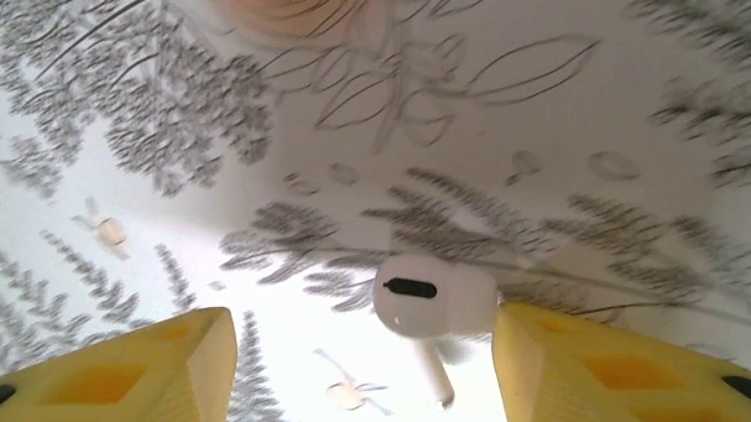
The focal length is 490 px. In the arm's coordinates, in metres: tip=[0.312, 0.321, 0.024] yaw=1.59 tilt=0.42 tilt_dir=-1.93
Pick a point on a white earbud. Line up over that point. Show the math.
White earbud: pixel (433, 298)
Where the gripper would land: (371, 317)
Offset right in the picture ≈ 0.012 m
Offset up in the picture ≈ 0.007 m
Picture right, in the arm's axes = (cos(yaw), sin(yaw)) = (cos(1.59), sin(1.59)) = (-0.019, 1.000)
Picture up, in the arm's axes = (-sin(yaw), cos(yaw)) = (-1.000, -0.019)
Move = offset right × picture right + offset up × picture up = 0.012 × (-0.019, 1.000) + 0.007 × (-1.000, -0.019) = (-0.007, 0.012) m
Goal = tip + move = (0.312, 0.321) + (-0.007, 0.012) = (0.305, 0.333) m
Length of the move = √((-0.007)² + 0.012²) = 0.014 m
Already lined up (within 0.02 m)? 0.014 < 0.02, so yes
